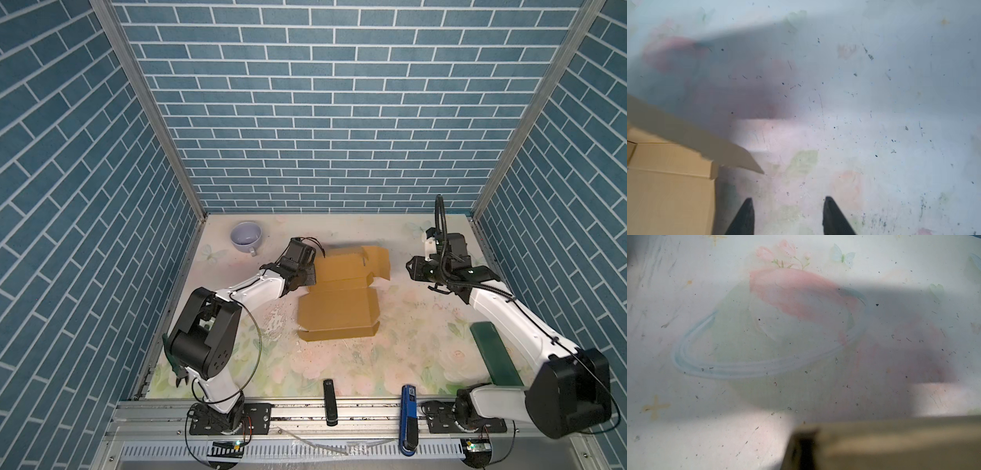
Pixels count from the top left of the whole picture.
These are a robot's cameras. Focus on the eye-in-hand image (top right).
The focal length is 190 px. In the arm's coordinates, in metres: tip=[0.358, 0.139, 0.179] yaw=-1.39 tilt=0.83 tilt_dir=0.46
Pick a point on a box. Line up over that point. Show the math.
Box: at (653, 208)
Spot straight below the gripper: (820, 182)
Error right in the image ≈ -0.208 m
Error up in the image ≈ -0.028 m
Image right, in the arm's axes = (cos(yaw), sin(yaw)) = (cos(-1.39), sin(-1.39)) = (0.180, -0.984)
Image up, in the arm's axes = (-sin(yaw), cos(yaw)) = (0.984, 0.180)
Move = error right · image right + error up · image up = -0.208 · (0.180, -0.984) + (-0.028) · (0.984, 0.180) = (-0.065, 0.200) m
Target = tip + move = (0.358, 0.139) + (-0.065, 0.200) = (0.293, 0.339) m
Distance to move = √((-0.065)² + 0.200²) = 0.210 m
Lined up before the move (within 0.02 m)? 0.210 ≥ 0.02, so no
